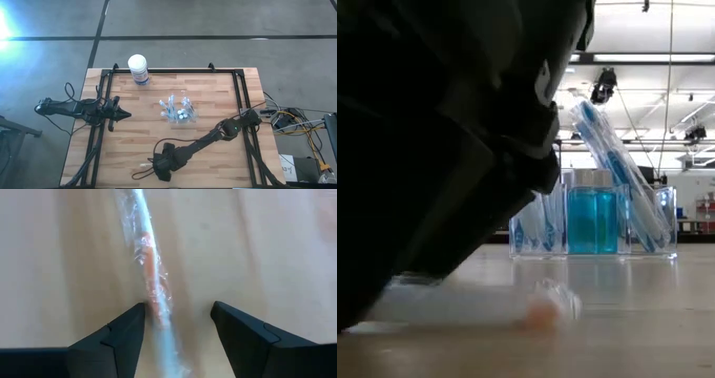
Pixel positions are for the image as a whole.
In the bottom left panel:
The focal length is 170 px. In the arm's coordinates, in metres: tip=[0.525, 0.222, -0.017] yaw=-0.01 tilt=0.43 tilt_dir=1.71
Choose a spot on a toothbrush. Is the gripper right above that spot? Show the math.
Toothbrush: at (147, 257)
Going straight down, the gripper lands at: (184, 310)
Offset right in the picture ≈ -0.020 m
Offset up in the picture ≈ 0.031 m
Picture right, in the arm's axes = (cos(yaw), sin(yaw)) = (cos(-0.01), sin(-0.01)) = (1.000, -0.010)
Picture up, in the arm's axes = (-sin(yaw), cos(yaw)) = (0.010, 1.000)
Move = offset right * picture right + offset up * picture up = -0.020 * (1.000, -0.010) + 0.031 * (0.010, 1.000) = (-0.020, 0.031) m
New position = tip + move = (0.525, 0.222) + (-0.020, 0.031) = (0.505, 0.253) m
Distance to move = sqrt((-0.020)^2 + 0.031^2) = 0.037 m
Lined up (within 0.02 m)? 0.037 >= 0.02, so no
